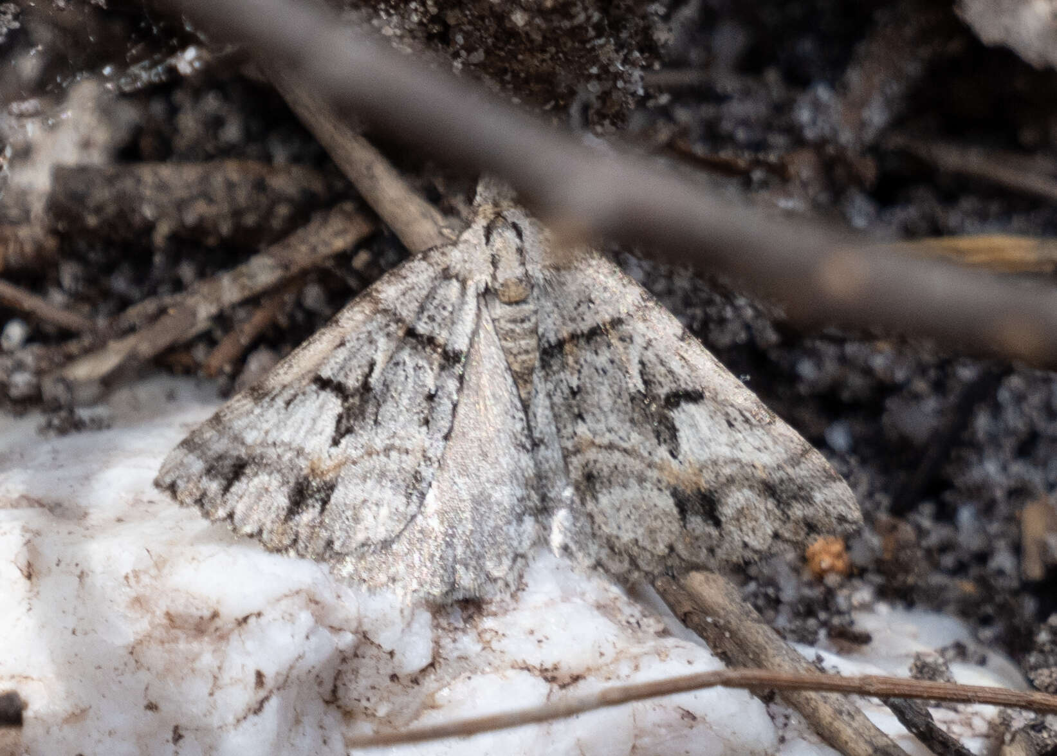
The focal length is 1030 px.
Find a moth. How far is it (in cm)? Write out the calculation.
Position in the image: (504, 430)
Opposite edges: (203, 424), (821, 456)
Size in pixels = sqrt((821 - 203)^2 + (456 - 424)^2) = 619 px
True size ≈ 2.3 cm
Depth = focal length * true size / size in pixels = 1030 * 2.3 / 619 = 3.8 cm
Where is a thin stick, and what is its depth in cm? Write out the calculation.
Position in the image: (223, 294)
Opposite edges: (69, 383), (363, 216)
Size in pixels = sqrt((363 - 69)^2 + (383 - 216)^2) = 338 px
True size ≈ 1.5 cm
Depth = focal length * true size / size in pixels = 1030 * 1.5 / 338 = 4.6 cm
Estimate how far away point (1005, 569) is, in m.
0.044
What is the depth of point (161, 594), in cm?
3.4
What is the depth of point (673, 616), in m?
0.039
